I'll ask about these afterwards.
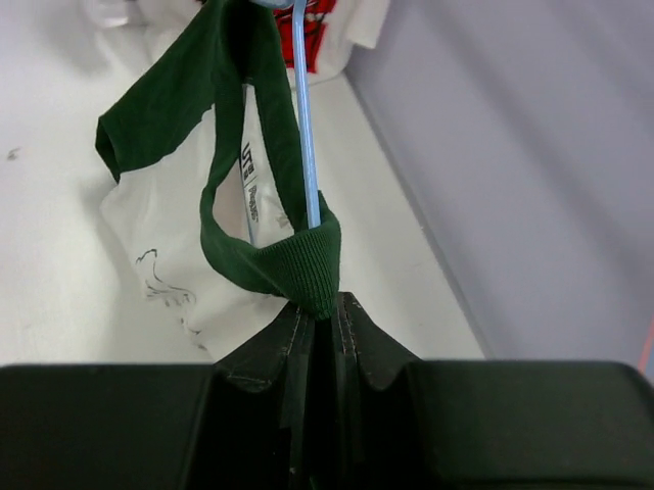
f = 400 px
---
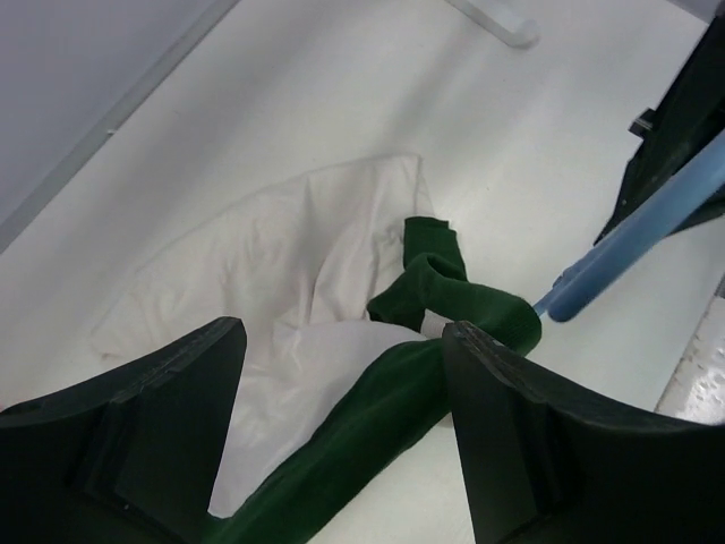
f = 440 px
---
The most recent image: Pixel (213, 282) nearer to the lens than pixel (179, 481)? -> no
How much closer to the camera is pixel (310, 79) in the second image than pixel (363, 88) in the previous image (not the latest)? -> 26 centimetres
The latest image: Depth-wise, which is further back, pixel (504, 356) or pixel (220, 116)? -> pixel (220, 116)
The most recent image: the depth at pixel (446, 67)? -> approx. 57 centimetres
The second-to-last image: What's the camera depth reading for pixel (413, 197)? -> approx. 75 centimetres
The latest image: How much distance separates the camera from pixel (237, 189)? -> approx. 52 centimetres
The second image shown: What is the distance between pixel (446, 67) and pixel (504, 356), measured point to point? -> approx. 55 centimetres
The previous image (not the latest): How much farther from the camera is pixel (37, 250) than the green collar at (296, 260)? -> approx. 33 centimetres
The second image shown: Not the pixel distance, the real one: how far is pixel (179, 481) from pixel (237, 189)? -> approx. 46 centimetres
